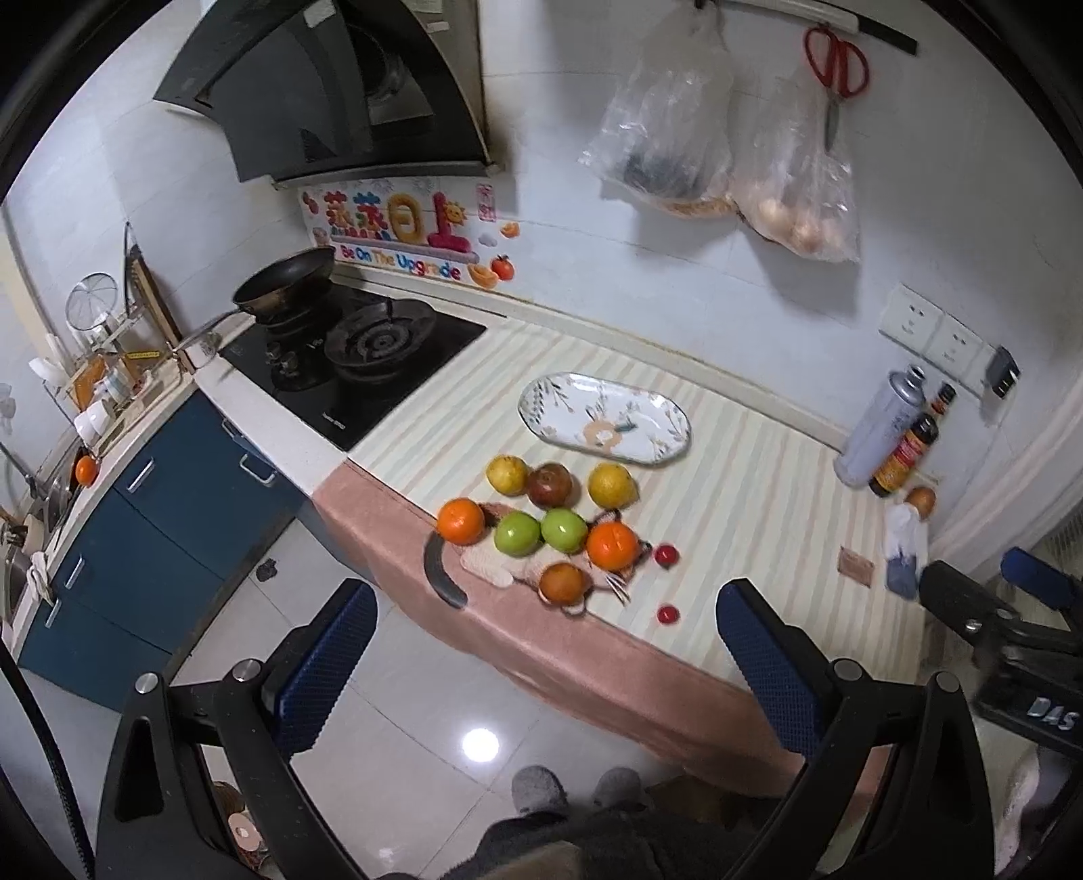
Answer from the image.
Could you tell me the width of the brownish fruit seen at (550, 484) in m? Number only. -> 0.063
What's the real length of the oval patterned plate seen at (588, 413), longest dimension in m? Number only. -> 0.284
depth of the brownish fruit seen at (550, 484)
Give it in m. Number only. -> 0.551
